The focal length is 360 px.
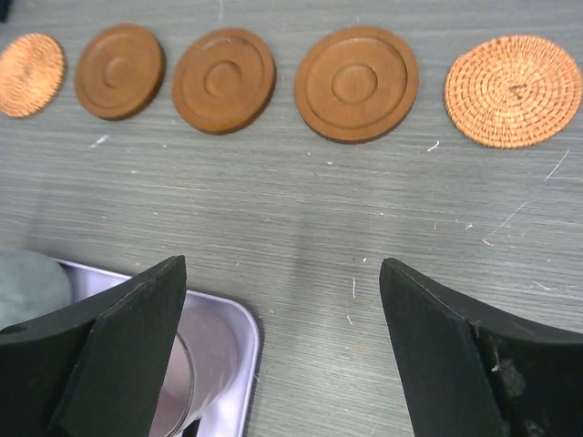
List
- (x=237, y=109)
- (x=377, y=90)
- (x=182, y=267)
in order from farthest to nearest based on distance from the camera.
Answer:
1. (x=237, y=109)
2. (x=377, y=90)
3. (x=182, y=267)

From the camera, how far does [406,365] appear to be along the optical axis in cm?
11.6

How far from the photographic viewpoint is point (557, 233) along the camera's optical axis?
10.52 inches

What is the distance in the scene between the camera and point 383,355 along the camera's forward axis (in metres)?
0.284

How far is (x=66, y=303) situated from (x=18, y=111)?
250mm

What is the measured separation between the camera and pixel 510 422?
6.7 cm

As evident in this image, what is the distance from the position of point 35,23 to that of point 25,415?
1.796 ft

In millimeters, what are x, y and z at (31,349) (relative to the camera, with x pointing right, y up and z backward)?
(-43, -22, -60)

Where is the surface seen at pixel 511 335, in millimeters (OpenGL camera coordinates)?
(42, -21, -66)

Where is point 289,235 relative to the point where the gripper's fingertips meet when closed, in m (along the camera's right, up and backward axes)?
(0.004, 0.007, -0.170)

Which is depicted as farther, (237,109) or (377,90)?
(237,109)

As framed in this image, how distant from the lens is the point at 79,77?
1.299ft

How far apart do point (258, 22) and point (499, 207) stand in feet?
0.944

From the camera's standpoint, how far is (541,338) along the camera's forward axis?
63mm

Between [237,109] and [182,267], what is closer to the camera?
[182,267]

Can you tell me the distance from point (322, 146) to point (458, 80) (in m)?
0.126

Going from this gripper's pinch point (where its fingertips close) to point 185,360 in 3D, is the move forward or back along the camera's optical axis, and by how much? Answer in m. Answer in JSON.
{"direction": "forward", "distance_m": 0.080}

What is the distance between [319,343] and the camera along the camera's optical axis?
0.297 m

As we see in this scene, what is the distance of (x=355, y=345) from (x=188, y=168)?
22.7cm

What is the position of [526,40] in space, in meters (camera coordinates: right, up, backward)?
(0.197, 0.150, -0.291)

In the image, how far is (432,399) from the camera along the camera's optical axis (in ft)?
0.315

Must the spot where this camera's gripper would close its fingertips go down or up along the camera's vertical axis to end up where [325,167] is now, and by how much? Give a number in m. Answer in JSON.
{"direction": "up", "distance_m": 0.067}

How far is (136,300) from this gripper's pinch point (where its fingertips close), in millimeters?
63

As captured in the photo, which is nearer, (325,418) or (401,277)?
(401,277)

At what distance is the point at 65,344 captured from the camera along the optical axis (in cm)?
6.9

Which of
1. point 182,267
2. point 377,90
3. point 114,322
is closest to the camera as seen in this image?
point 114,322

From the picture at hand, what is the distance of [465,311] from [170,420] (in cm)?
21.2
